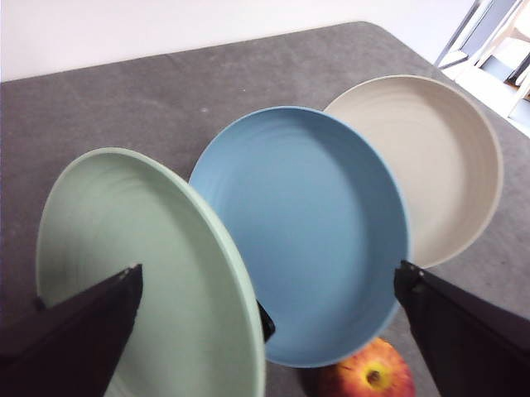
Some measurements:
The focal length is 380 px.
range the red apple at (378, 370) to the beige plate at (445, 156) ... 222 mm
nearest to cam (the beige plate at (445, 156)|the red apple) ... the red apple
